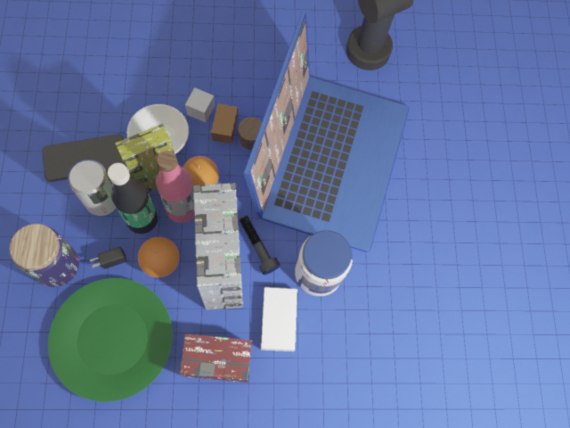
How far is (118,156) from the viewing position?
121.1 cm

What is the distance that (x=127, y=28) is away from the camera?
4.317ft

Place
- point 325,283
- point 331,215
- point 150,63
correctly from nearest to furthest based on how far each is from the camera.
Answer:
point 325,283 < point 331,215 < point 150,63

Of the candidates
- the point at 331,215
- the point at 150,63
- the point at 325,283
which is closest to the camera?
the point at 325,283

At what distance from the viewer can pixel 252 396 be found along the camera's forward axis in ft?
3.569

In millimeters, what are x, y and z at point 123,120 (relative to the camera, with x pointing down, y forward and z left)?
(-187, 1246, 325)

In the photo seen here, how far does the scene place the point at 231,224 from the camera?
3.182 feet

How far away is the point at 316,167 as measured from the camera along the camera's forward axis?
122.3 centimetres

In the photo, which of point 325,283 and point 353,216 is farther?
point 353,216

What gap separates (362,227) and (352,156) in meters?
0.150

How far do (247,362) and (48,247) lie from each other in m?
0.379

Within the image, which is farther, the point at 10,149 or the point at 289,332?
the point at 10,149

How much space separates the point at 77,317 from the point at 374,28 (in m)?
0.779

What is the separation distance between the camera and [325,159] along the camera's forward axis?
1228mm

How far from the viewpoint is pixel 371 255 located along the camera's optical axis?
1.183m

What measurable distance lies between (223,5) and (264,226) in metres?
0.512

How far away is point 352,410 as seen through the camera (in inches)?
42.88

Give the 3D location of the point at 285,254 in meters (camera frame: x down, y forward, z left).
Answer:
(0.077, 1.174, -0.001)

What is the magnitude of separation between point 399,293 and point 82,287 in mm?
582

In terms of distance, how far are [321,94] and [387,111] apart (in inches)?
5.52

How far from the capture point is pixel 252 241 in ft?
3.784

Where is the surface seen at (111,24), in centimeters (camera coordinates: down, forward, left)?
(-40.2, 131.7, 36.8)
